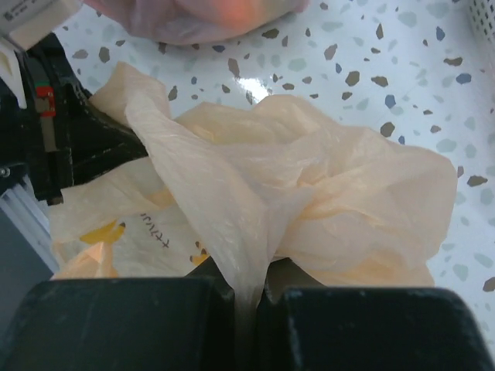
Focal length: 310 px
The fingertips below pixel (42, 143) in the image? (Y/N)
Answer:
Y
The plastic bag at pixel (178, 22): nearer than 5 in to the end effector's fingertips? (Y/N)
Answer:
N
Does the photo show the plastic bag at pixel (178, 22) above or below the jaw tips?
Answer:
above
